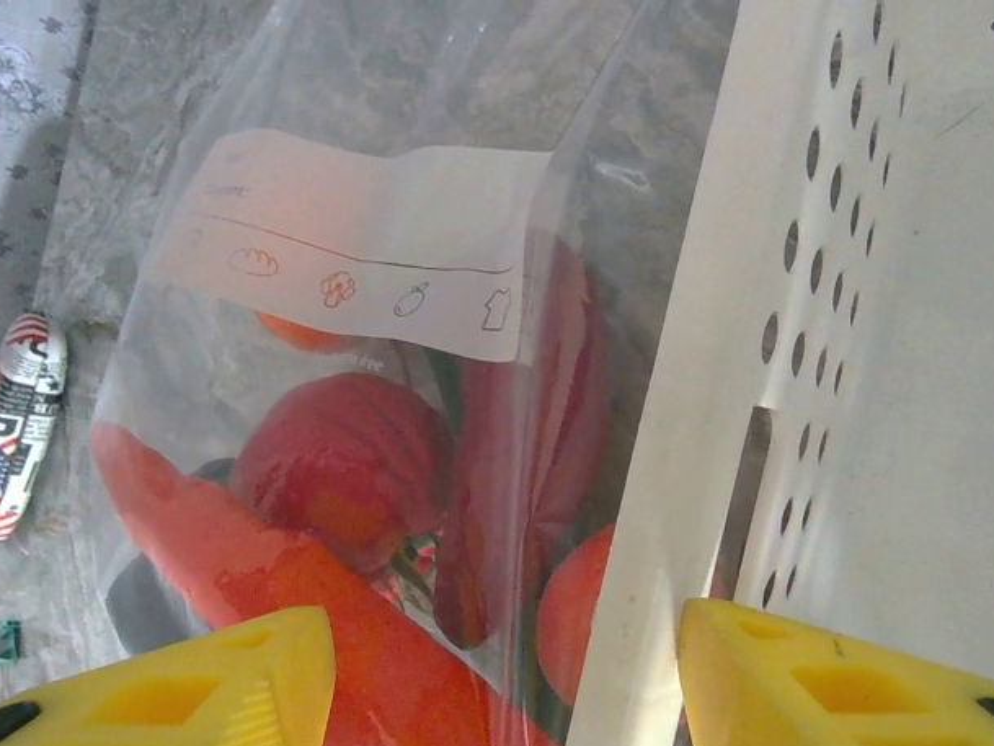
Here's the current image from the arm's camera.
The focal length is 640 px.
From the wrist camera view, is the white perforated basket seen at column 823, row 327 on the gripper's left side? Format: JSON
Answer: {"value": false}
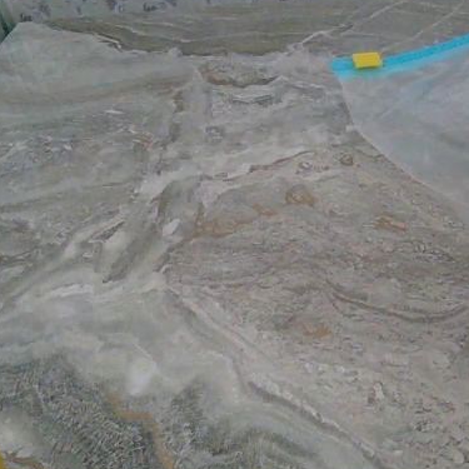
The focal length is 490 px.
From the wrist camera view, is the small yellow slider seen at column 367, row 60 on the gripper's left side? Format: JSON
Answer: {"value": false}
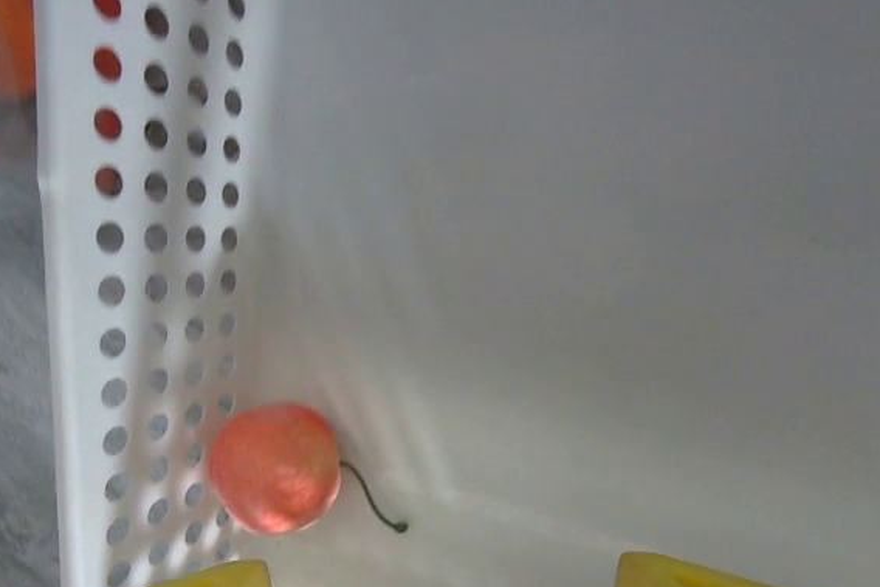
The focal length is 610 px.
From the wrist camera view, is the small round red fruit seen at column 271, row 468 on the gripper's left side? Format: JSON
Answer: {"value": true}
